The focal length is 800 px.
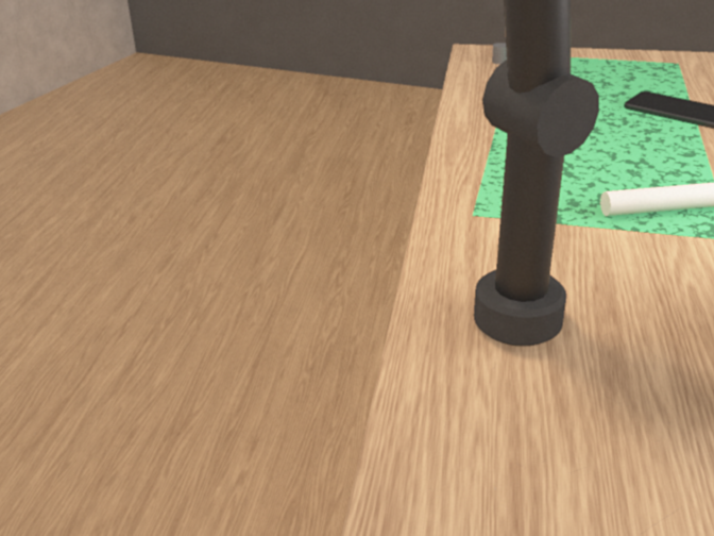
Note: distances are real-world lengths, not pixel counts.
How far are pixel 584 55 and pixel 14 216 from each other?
1983 millimetres

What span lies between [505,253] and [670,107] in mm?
570

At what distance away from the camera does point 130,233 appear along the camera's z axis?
2488mm

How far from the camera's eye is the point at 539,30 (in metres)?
0.511

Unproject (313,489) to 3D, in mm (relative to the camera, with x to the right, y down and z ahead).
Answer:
(-84, 437, 1578)

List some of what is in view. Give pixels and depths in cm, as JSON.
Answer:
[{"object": "phone", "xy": [684, 110], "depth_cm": 104.5}]

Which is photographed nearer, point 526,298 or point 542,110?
point 542,110

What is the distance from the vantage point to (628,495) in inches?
19.74

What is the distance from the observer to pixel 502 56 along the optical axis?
1.246 metres

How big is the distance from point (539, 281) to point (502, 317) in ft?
0.132

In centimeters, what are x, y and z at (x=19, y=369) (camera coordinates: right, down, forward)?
(-80.4, 24.2, 192.5)

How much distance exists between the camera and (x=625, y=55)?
1.280 m

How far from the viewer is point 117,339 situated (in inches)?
79.44

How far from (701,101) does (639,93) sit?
0.086 metres

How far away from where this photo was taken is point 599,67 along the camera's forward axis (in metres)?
1.229

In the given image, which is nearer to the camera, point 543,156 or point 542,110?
point 542,110

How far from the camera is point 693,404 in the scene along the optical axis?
1.874ft
